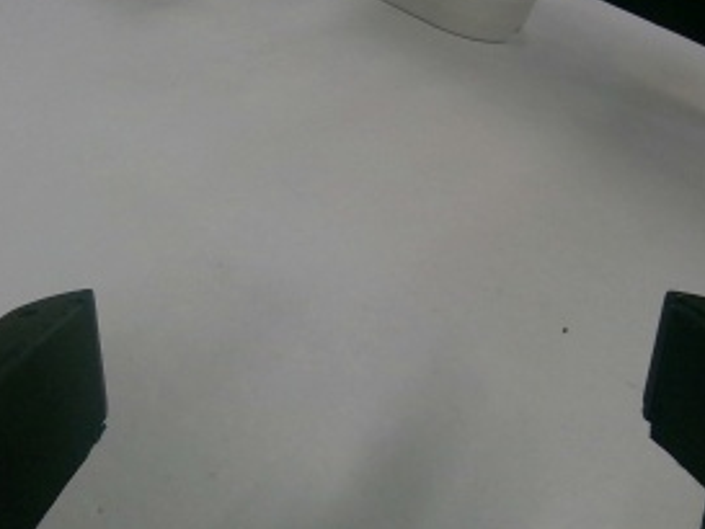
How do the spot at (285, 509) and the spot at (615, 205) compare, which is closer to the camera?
spot at (285, 509)
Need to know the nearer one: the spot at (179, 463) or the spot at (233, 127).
spot at (179, 463)
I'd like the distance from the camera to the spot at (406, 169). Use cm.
26.5
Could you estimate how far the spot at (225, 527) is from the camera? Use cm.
13.7
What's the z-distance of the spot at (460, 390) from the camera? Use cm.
18.6
